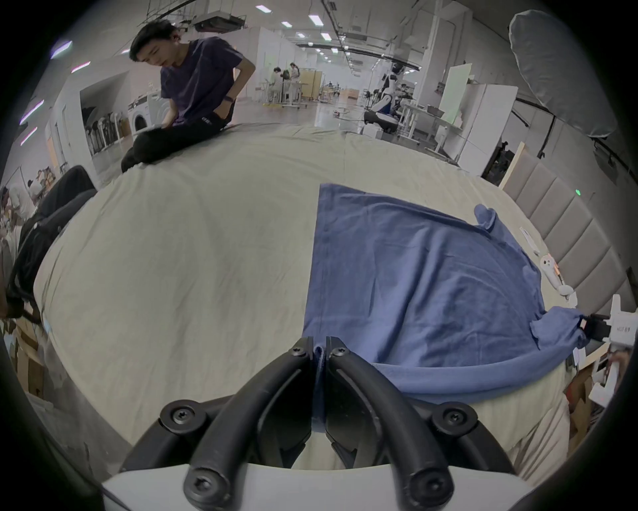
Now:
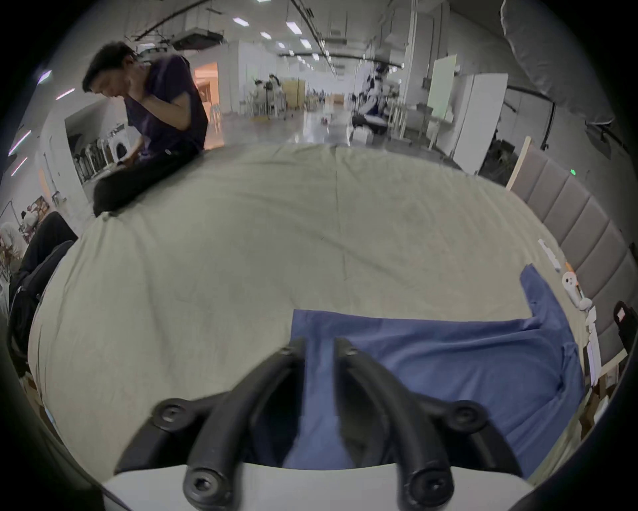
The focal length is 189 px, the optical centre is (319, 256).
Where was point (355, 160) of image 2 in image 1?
[361, 144]
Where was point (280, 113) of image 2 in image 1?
[294, 102]
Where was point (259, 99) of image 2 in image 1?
[274, 87]
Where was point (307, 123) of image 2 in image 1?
[320, 114]
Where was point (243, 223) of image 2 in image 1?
[275, 170]
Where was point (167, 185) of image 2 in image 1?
[202, 146]
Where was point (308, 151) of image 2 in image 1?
[324, 134]
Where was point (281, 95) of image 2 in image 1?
[297, 85]
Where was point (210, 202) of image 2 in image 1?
[246, 157]
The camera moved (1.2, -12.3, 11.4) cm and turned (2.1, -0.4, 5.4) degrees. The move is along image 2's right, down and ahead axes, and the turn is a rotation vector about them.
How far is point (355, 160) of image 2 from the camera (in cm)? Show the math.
Same point in image 1: (361, 144)
Lens distortion: too large to triangulate
Depth ≈ 57.1 cm
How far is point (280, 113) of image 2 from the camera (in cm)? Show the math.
Same point in image 1: (294, 102)
Lens distortion: too large to triangulate
Depth ≈ 441.5 cm
